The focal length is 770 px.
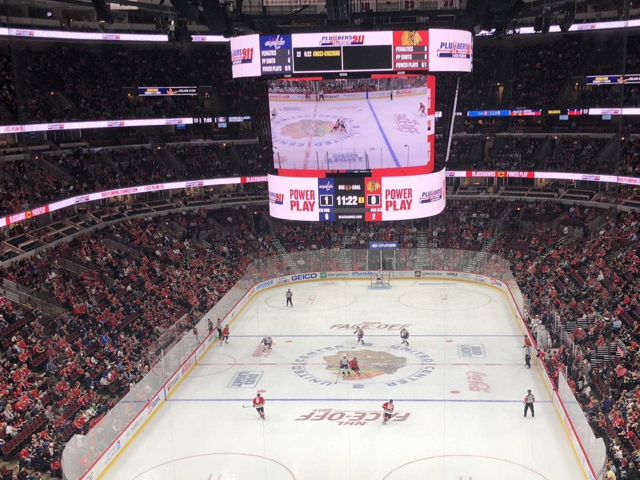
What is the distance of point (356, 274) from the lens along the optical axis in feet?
141

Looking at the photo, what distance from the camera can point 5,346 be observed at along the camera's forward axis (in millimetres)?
25274

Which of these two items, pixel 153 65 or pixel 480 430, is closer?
pixel 480 430

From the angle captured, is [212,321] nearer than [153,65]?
Yes

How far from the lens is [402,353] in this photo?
29470mm

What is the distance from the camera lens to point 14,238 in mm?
33611

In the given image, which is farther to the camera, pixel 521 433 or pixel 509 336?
pixel 509 336

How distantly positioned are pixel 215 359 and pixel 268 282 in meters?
12.0

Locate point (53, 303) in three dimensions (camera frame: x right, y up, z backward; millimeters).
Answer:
(-10101, -2433, -29566)

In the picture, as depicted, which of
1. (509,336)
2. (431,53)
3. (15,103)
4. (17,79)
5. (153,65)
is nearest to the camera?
(17,79)

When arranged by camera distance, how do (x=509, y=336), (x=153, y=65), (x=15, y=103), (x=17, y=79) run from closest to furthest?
(x=17, y=79) < (x=509, y=336) < (x=15, y=103) < (x=153, y=65)

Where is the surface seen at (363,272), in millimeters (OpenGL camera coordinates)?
(2449, -1806, -42886)

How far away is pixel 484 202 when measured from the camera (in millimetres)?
47740

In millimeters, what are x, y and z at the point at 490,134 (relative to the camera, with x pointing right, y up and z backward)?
(10758, 6591, -48661)

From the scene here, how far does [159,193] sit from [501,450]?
31171 millimetres

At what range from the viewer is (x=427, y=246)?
44049mm

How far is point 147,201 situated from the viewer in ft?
149

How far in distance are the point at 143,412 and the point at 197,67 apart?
30704mm

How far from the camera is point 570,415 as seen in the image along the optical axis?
2086 centimetres

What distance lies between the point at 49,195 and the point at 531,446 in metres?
25.6

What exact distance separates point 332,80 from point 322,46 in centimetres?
171

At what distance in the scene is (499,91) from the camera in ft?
156

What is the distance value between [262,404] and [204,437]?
76.8 inches
